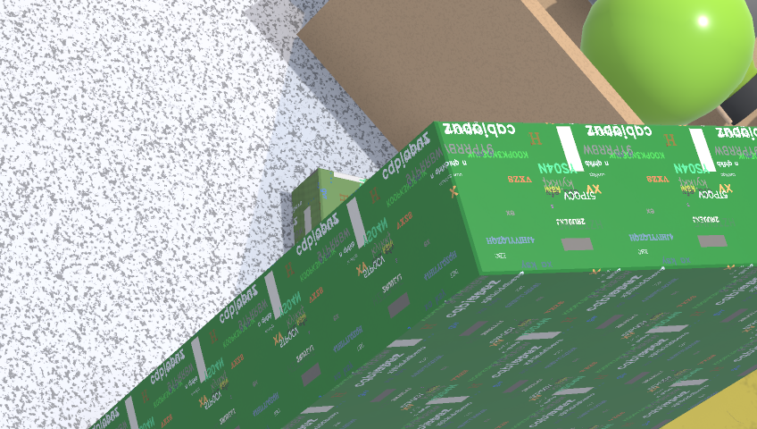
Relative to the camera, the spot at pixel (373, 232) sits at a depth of 714 mm.
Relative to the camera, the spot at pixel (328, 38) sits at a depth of 1036 mm.
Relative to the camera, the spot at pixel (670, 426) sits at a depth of 1059 mm.
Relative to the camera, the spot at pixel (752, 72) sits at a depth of 1136 mm.
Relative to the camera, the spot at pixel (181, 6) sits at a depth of 1020 mm.
